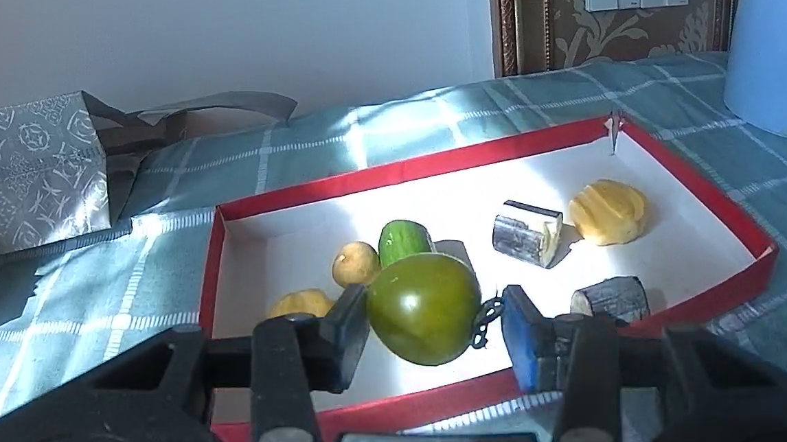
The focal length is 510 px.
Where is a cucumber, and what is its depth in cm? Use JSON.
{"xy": [402, 237], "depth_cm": 28.3}
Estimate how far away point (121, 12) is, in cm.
56.1
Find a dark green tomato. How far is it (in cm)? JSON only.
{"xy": [424, 299], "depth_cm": 13.4}
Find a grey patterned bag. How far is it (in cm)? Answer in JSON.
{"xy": [20, 176], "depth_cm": 33.2}
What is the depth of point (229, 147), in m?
0.485
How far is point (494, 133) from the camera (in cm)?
46.6
